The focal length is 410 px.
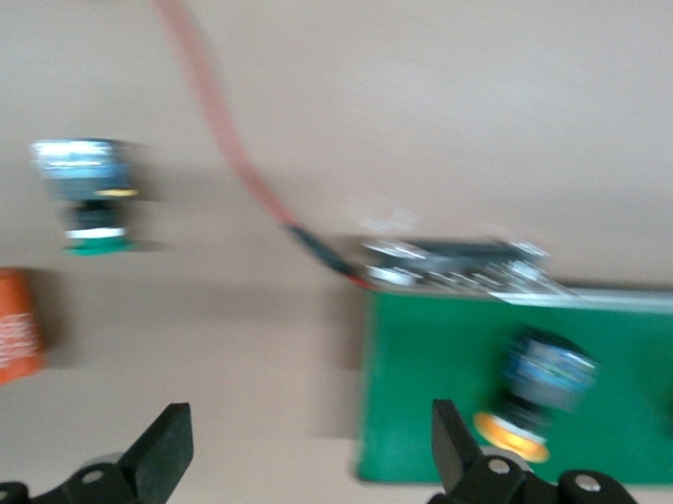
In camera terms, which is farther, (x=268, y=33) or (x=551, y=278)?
(x=551, y=278)

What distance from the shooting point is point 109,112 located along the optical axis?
282 mm

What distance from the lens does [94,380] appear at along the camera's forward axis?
1.121 feet

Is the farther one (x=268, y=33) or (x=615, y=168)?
(x=615, y=168)

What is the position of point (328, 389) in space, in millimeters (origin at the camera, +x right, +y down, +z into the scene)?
(-10, 115, 354)

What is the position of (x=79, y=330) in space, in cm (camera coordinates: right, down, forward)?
(-21.1, 6.0, 32.8)

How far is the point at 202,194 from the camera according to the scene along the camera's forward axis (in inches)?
11.84

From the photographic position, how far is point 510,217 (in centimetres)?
31.6

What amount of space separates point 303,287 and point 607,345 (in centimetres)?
21.8

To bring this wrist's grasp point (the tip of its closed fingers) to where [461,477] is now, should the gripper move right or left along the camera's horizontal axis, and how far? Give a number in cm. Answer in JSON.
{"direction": "right", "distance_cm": 4.4}

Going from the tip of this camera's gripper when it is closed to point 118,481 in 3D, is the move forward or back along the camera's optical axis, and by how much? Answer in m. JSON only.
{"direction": "back", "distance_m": 0.063}

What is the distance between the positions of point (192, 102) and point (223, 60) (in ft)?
0.116

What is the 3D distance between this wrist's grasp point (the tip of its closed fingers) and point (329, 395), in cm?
20.0

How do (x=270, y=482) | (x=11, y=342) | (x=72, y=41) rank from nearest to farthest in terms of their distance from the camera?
(x=72, y=41) < (x=11, y=342) < (x=270, y=482)

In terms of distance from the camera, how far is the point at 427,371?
275 mm

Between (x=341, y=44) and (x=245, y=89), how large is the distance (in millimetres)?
72

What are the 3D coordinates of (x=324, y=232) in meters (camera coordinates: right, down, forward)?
(-0.012, -0.018, 0.313)

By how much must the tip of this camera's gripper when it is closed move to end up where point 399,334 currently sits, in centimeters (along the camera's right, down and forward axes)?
(4.9, -1.1, 10.3)

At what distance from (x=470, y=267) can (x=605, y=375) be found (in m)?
0.121

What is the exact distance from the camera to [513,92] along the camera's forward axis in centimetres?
28.8

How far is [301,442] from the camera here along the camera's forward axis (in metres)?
0.369

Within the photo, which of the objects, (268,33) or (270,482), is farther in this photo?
(270,482)

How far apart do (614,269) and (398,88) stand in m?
0.230

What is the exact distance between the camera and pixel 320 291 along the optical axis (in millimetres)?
327

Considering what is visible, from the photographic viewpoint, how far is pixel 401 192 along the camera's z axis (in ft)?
1.005

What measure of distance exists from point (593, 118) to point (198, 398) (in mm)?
385

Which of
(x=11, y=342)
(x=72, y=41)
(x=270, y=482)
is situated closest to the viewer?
(x=72, y=41)
